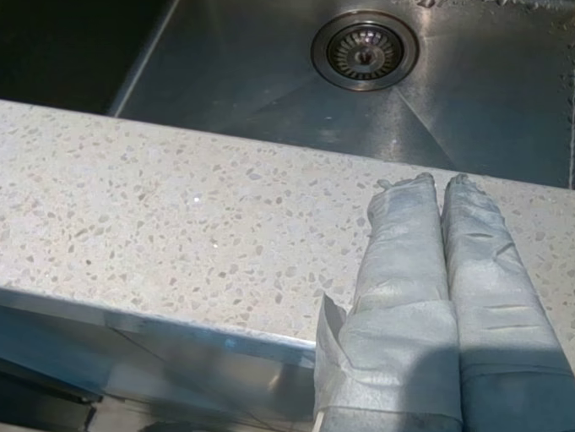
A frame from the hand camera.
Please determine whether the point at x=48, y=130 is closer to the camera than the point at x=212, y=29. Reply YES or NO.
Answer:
YES
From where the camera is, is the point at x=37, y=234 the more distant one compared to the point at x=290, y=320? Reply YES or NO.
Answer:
YES
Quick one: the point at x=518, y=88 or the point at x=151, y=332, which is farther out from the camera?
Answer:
The point at x=518, y=88
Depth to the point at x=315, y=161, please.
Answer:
Around 0.270 m
